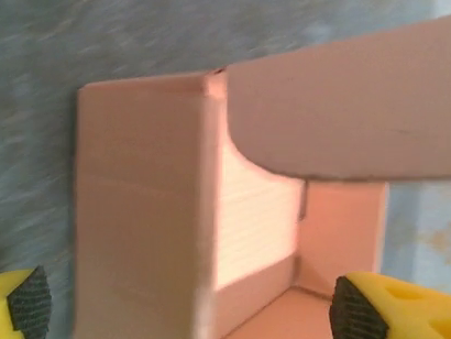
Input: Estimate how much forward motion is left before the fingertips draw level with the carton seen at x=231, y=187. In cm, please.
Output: 7.5 centimetres or so.
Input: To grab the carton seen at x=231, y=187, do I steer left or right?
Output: Pretty sure it's right.
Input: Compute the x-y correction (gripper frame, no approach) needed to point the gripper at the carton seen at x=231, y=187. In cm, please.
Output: Go 1.6 centimetres to the right and 2.2 centimetres down.
